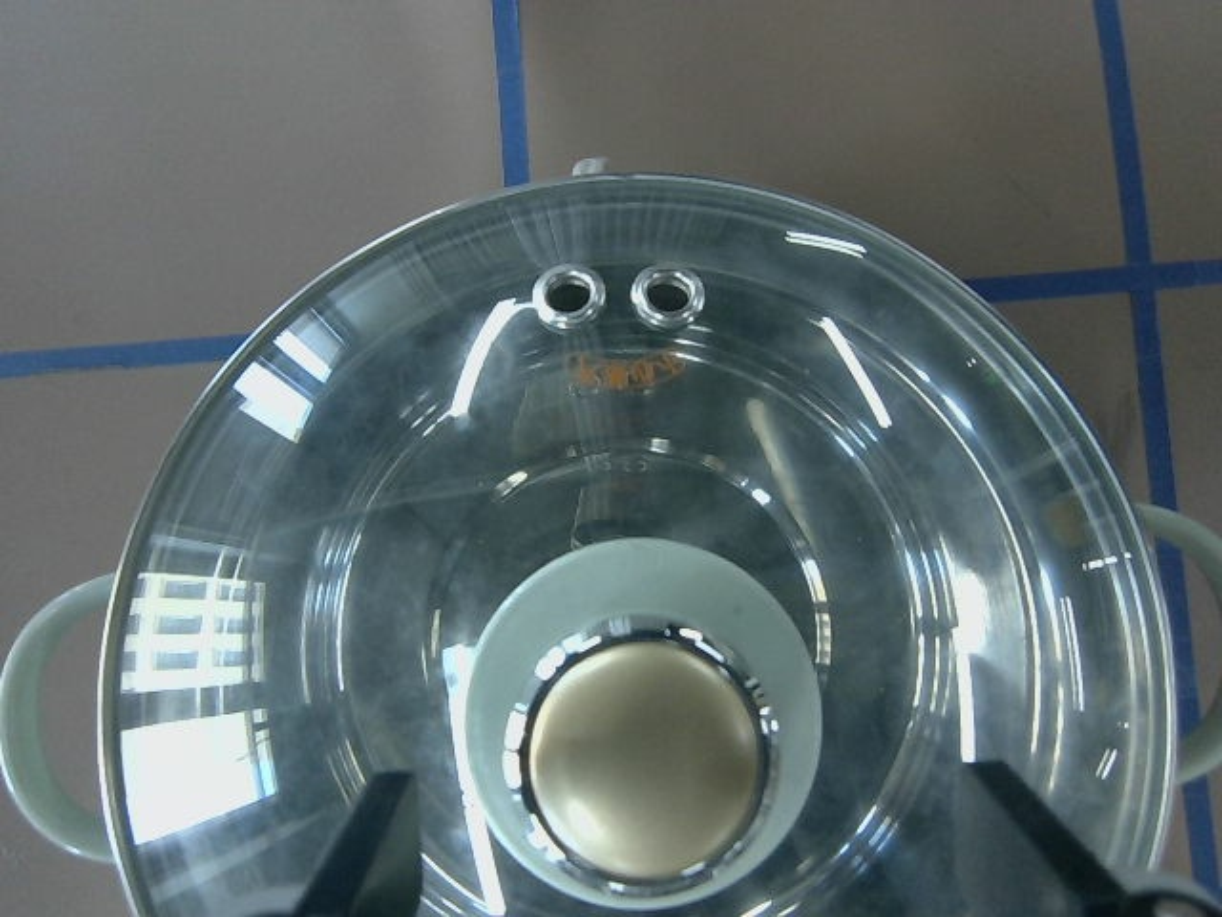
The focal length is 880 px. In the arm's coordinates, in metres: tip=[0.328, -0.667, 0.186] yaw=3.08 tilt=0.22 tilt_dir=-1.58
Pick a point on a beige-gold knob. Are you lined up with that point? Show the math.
Beige-gold knob: at (644, 753)
Spot straight below the gripper: (682, 784)
Gap right in the image ≈ -0.007 m
Gap up in the image ≈ 0.010 m
Image right, in the arm's axes = (cos(yaw), sin(yaw)) = (cos(3.08), sin(3.08)) = (-0.998, 0.062)
Image up, in the arm's axes = (-sin(yaw), cos(yaw)) = (-0.062, -0.998)
Move = gap right × image right + gap up × image up = -0.007 × (-0.998, 0.062) + 0.010 × (-0.062, -0.998) = (0.006, -0.010) m
Target = tip + move = (0.328, -0.667) + (0.006, -0.010) = (0.334, -0.677) m
Length of the move = √(0.006² + (-0.010)²) = 0.012 m
Lined up (within 0.02 m)? 0.012 < 0.02, so yes
